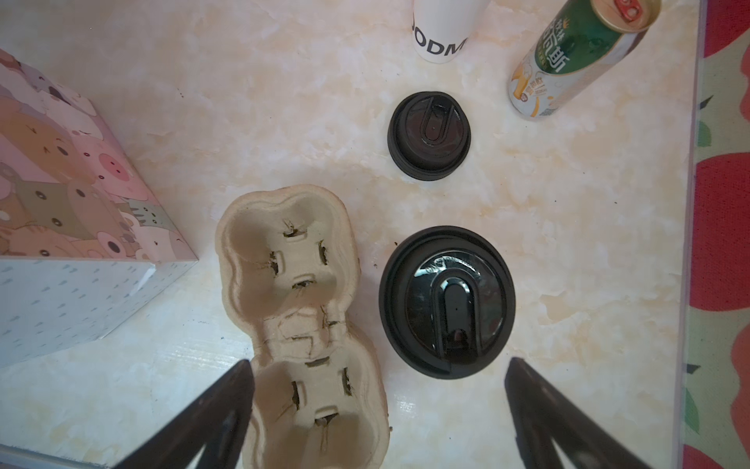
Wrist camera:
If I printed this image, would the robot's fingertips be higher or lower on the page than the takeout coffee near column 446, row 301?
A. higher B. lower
B
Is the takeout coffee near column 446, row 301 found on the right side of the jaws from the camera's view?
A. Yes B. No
A
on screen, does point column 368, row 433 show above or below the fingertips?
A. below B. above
A
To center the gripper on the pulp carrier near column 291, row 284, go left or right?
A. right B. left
B
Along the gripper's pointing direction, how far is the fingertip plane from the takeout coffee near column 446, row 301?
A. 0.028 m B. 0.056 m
B
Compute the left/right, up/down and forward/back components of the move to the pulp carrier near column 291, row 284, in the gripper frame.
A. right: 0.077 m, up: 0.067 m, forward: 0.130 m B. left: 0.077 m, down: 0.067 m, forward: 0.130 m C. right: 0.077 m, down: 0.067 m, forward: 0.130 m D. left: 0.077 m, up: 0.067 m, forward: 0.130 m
B
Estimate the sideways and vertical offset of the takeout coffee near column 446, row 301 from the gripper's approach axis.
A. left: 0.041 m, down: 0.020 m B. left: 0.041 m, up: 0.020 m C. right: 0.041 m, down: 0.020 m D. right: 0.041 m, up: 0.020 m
C
